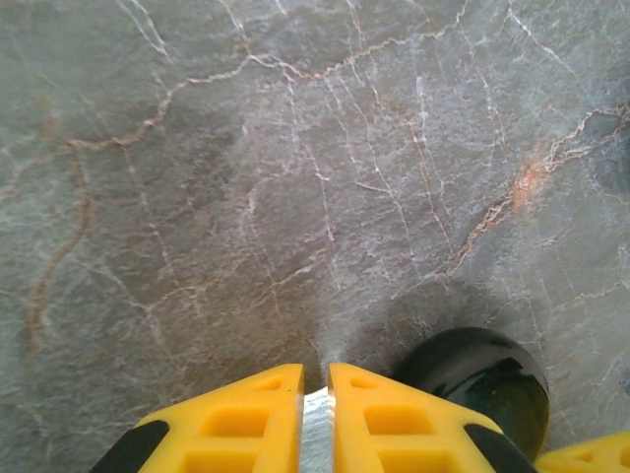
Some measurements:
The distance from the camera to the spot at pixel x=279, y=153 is 8.3 cm.
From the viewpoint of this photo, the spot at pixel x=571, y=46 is 10.7 cm away.
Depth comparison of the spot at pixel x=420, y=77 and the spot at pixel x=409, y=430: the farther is the spot at pixel x=420, y=77.
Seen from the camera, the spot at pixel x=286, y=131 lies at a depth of 8.3 cm.
